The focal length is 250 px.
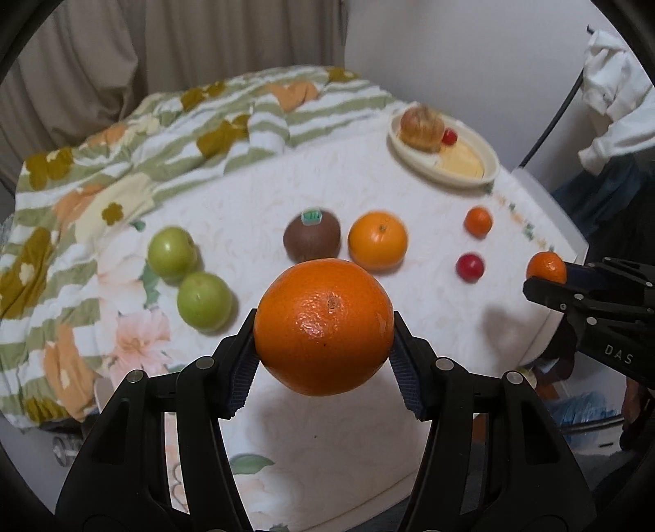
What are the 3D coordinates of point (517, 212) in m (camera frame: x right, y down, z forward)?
(0.311, -0.063, 0.320)

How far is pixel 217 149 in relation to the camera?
0.618 meters

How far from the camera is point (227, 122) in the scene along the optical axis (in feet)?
2.243

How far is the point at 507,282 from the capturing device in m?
0.252

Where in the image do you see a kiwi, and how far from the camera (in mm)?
(312, 235), 227 mm

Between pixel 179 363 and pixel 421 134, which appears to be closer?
pixel 179 363

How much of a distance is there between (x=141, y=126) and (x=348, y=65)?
113.4cm

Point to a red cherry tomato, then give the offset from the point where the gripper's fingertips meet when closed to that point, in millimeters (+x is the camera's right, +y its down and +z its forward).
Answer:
(470, 266), offset (154, -18, 108)

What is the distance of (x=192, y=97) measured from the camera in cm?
83.1

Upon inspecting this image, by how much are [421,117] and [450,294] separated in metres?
0.261

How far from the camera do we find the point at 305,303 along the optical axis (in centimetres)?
8.4

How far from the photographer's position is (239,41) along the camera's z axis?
0.906 m

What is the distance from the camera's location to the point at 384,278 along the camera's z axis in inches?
9.87

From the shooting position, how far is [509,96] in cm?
57.1

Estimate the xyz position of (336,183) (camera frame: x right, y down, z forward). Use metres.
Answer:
(0.014, -0.088, 0.321)

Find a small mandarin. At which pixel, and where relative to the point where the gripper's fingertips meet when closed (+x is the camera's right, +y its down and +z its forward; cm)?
(478, 221), offset (18.7, -7.1, 13.8)

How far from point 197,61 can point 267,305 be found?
1428 mm

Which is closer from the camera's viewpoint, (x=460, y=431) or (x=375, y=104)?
(x=460, y=431)

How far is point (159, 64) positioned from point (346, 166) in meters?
1.220

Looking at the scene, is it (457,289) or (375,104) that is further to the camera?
(375,104)

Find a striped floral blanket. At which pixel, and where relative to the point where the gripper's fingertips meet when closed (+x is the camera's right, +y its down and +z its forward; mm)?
(123, 156), offset (-677, -351, 464)
